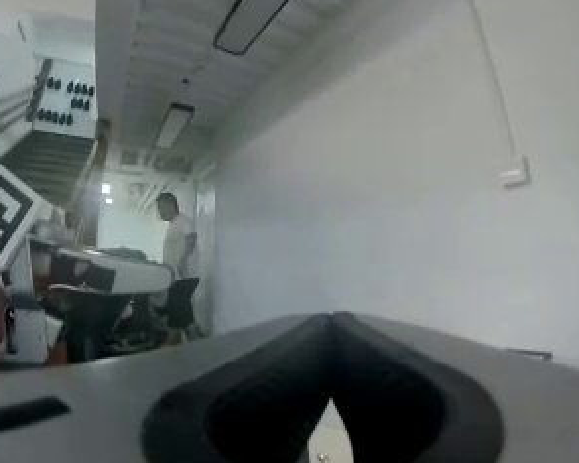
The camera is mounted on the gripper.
Q1. Depth estimate for point x=162, y=186, please.
A1. 4.08 m.

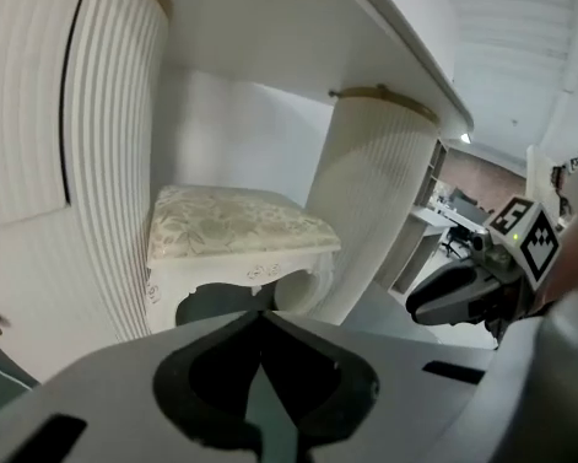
Q2. Depth estimate for point x=199, y=273, please.
A2. 0.24 m.

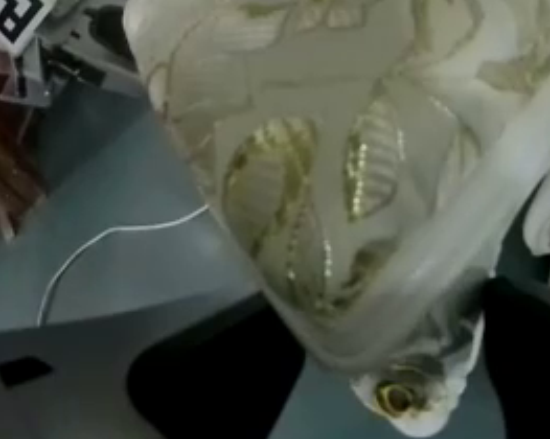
Q3. Depth estimate for point x=126, y=262, please.
A3. 0.69 m.

